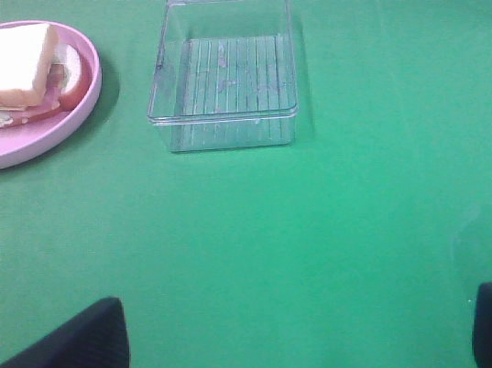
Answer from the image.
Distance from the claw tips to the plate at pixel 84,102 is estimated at 39.8 cm.
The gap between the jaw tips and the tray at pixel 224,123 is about 31.2 cm.
